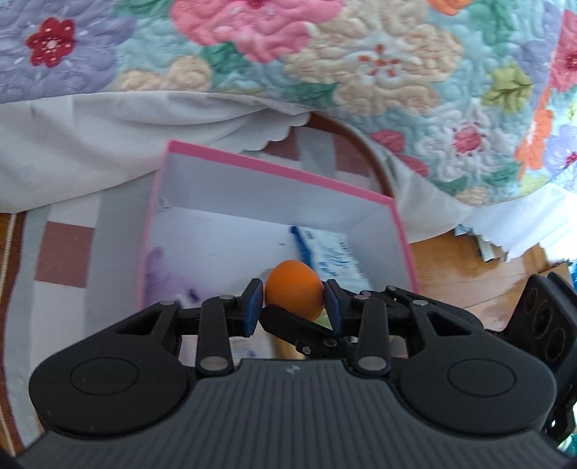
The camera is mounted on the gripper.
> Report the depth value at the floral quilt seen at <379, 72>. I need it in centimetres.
22.5 centimetres
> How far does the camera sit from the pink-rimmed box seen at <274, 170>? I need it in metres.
0.270 metres
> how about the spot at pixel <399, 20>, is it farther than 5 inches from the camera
yes
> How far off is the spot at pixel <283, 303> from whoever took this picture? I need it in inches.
6.2 inches
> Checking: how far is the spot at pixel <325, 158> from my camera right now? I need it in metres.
0.405 metres
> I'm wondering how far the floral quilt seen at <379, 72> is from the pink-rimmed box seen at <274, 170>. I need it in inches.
5.8 inches
